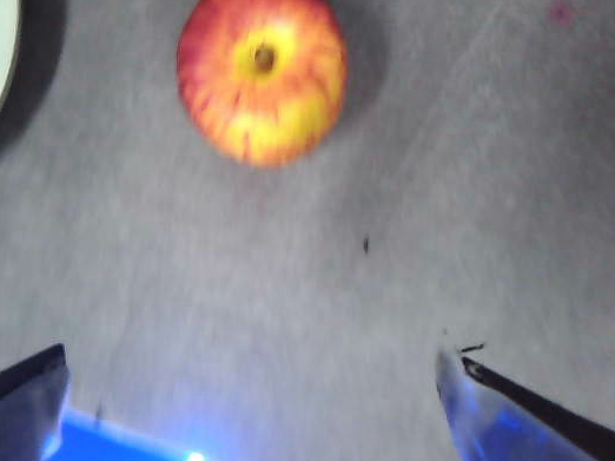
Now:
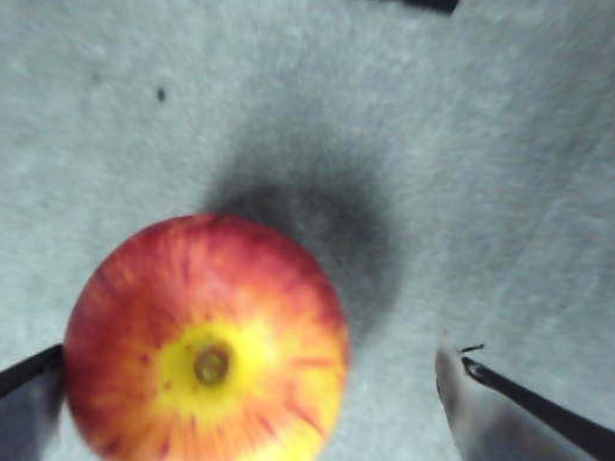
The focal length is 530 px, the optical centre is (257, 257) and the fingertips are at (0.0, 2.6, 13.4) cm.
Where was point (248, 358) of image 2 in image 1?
[286, 47]
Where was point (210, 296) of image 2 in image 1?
[265, 7]
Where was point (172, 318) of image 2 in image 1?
[243, 20]
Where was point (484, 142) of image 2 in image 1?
out of view
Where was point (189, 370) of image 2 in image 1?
[251, 60]
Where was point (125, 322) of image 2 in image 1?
[217, 20]
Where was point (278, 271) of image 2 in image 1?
out of view
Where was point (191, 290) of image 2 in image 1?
[255, 4]
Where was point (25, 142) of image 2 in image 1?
out of view
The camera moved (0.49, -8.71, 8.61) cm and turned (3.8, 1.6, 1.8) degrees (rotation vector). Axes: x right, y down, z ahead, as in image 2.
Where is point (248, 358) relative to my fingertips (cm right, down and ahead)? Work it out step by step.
In image 1: (286, 47)
Lens distortion: small
With the camera's turn undone = (286, 47) rotated by (-3.8, -1.6, -1.8) degrees = (265, 86)
Shift in y = 86 - 358 = -272 px
Pixels from centre = 86 - 257 = -171 px
Depth = (focal length * move down - pixels from centre * move ahead) / shift = (530 * (-8.71) - (-171) * 8.61) / (-272) = (-4616.3 - (-1472.31)) / (-272) = -3143.99 / (-272) = 11.6 cm
Right of the camera = (x - centre x) * depth / focal length = (248 - 257) * 11.6 / 530 = -0.2 cm
Down from the camera = (y - centre y) * depth / focal length = (358 - 257) * 11.6 / 530 = 2.2 cm
From the fingertips = (right, down, depth) - fingertips = (-0.2, 2.2, 11.6) - (0.0, 2.6, 13.4) = (-0.2, -0.4, -1.8) cm
Would the fingertips close on that exact spot? yes
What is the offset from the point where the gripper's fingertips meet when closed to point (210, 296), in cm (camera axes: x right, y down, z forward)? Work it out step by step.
In image 1: (265, 7)
Lens distortion: small
With the camera's turn undone = (265, 7) rotated by (-3.8, -1.6, -1.8) degrees = (243, 49)
Shift in y = 49 - 296 = -247 px
Pixels from centre = 49 - 257 = -208 px
Depth = (focal length * move down - pixels from centre * move ahead) / shift = (530 * (-8.71) - (-208) * 8.61) / (-247) = (-4616.3 - (-1790.88)) / (-247) = -2825.42 / (-247) = 11.4 cm
Right of the camera = (x - centre x) * depth / focal length = (210 - 257) * 11.4 / 530 = -1.0 cm
Down from the camera = (y - centre y) * depth / focal length = (296 - 257) * 11.4 / 530 = 0.8 cm
From the fingertips = (right, down, depth) - fingertips = (-1.0, 0.8, 11.4) - (0.0, 2.6, 13.4) = (-1.0, -1.8, -2.0) cm
Would the fingertips close on that exact spot? no
